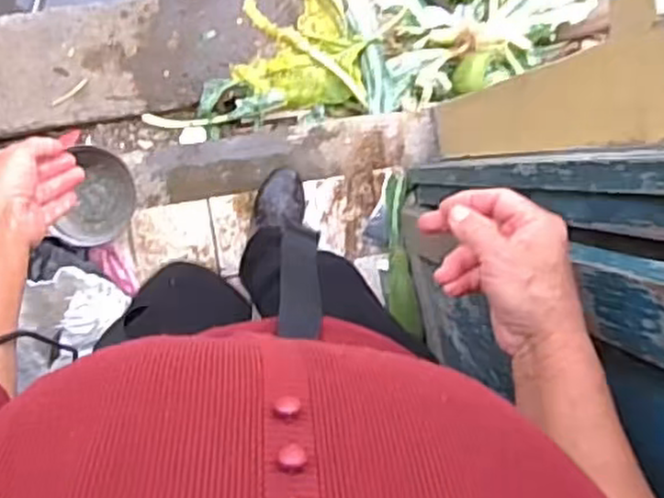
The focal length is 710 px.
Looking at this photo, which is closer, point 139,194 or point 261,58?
point 139,194

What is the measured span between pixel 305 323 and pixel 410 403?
0.19 m

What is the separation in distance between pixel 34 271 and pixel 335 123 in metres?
0.59

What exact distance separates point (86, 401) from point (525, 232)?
1.038 ft

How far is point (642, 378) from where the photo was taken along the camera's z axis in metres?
0.59

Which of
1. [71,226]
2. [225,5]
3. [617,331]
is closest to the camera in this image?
[617,331]

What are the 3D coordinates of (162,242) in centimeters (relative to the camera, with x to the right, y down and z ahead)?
(-31.3, -1.3, 128.7)

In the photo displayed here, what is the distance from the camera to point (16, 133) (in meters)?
1.43

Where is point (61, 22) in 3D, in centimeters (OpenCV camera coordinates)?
(-56.0, -47.0, 143.3)

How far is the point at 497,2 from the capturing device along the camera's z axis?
5.341ft

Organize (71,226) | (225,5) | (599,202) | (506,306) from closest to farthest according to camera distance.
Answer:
(506,306) < (599,202) < (71,226) < (225,5)

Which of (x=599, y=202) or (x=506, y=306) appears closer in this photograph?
(x=506, y=306)

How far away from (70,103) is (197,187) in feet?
1.27

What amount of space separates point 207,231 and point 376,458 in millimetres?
1065

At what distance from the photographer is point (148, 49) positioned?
4.781 feet

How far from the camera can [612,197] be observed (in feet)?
2.08

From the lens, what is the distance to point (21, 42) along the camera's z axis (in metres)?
1.42

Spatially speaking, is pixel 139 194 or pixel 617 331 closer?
pixel 617 331

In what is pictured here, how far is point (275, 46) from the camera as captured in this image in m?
1.49

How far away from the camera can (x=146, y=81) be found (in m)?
1.46

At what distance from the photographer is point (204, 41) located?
1.47 m

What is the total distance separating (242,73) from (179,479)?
132.9 cm

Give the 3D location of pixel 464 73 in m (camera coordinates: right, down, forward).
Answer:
(0.269, -0.360, 1.497)
